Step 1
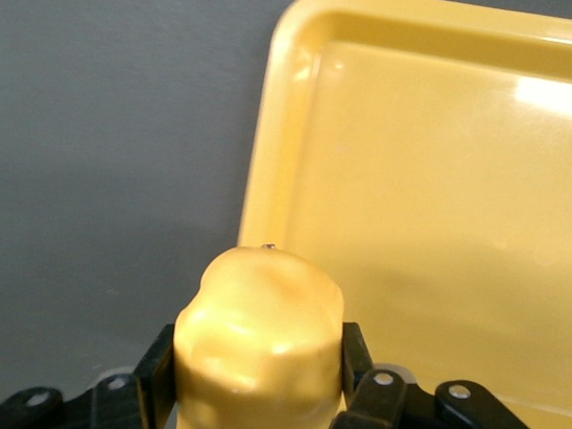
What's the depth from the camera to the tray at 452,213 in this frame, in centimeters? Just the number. 26.6
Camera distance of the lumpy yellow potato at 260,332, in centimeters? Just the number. 13.7
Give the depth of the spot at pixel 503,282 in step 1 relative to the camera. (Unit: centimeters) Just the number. 27.0
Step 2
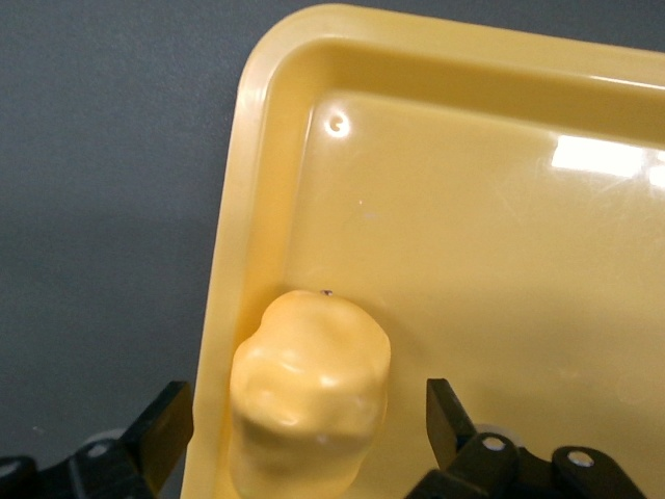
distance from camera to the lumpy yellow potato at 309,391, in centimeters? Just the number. 14.9
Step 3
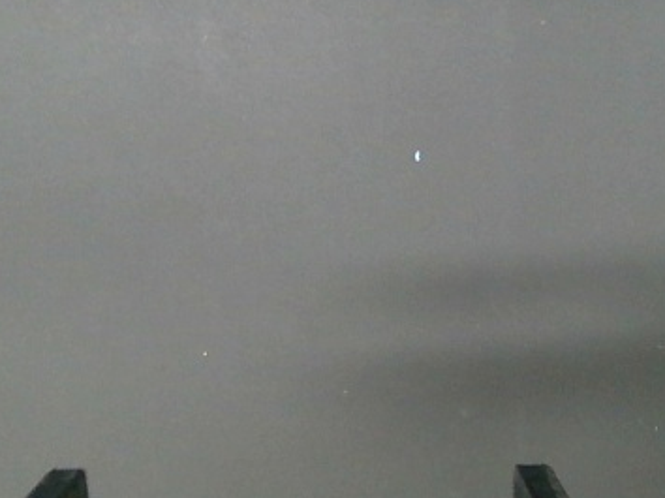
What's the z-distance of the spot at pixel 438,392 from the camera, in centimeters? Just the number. 56.0
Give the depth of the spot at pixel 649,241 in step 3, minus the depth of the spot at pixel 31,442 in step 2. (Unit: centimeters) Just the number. 30.4
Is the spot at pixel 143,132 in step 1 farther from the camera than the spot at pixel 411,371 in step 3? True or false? false
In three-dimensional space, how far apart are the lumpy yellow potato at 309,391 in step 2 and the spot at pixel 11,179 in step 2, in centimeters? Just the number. 19.0
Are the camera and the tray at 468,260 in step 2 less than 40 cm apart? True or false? true
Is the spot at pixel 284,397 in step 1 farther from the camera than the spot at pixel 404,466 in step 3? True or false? false
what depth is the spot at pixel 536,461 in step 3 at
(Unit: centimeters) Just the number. 56.8
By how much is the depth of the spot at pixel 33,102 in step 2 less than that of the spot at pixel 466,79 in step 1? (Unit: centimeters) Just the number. 5.1
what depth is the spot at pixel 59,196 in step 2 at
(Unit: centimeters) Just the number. 20.5
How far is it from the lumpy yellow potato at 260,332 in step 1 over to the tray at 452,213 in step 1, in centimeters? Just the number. 18.0
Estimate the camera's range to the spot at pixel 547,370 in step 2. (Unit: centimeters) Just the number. 18.9
